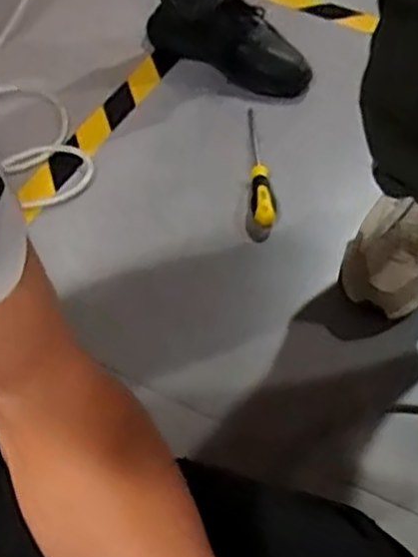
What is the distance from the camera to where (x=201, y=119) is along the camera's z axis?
1.114m

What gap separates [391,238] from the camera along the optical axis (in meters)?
0.881

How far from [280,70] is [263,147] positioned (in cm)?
13.2

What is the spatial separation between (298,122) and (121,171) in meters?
0.273

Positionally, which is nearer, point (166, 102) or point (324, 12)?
point (166, 102)

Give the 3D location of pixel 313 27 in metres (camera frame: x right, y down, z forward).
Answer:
(0.173, -0.408, 1.243)

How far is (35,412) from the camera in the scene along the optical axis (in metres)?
0.335

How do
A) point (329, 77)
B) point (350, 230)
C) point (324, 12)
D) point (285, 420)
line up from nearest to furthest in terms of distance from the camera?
point (285, 420) → point (350, 230) → point (329, 77) → point (324, 12)

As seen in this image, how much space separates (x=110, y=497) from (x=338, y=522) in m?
0.178

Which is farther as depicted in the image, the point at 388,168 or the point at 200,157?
the point at 200,157

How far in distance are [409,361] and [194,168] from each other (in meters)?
0.405

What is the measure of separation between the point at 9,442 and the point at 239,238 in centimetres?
64.0

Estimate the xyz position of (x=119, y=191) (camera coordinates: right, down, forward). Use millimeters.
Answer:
(-120, -116, 1011)

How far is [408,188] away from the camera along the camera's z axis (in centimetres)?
86.1

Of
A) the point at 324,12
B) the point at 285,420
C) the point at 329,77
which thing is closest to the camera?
the point at 285,420

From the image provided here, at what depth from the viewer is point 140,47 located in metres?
1.246

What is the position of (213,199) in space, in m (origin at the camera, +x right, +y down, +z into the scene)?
(0.008, -0.105, 0.999)

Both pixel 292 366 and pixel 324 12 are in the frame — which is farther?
pixel 324 12

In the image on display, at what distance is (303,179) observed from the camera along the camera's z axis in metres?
1.036

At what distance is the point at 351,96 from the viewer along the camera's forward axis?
110.1cm

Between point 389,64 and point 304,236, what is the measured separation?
0.947ft

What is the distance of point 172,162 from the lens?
1054mm

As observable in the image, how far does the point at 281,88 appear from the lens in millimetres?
1134
